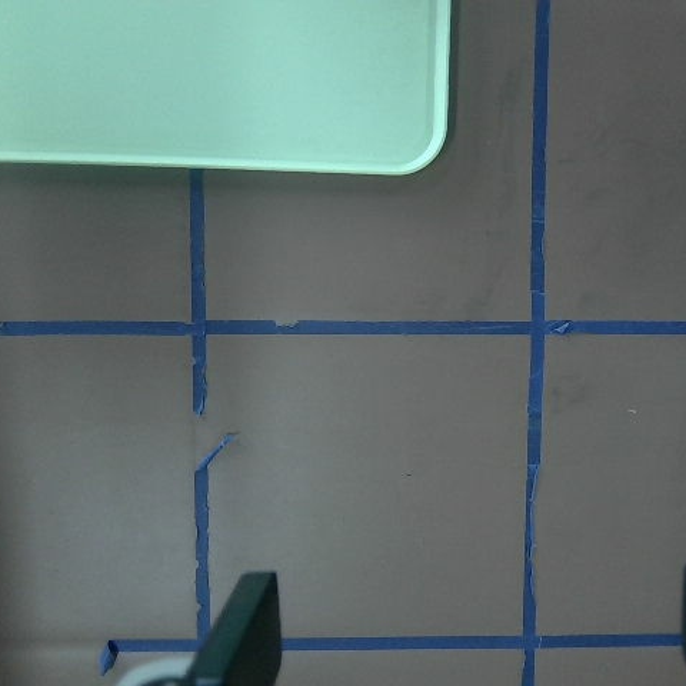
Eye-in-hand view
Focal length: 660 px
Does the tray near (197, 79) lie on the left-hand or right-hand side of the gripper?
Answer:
Left, I think.
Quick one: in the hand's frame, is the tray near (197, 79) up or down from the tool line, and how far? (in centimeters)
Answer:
Target offset 21.0 centimetres up.
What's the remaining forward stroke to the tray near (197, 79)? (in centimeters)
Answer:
Around 32.0 centimetres forward.
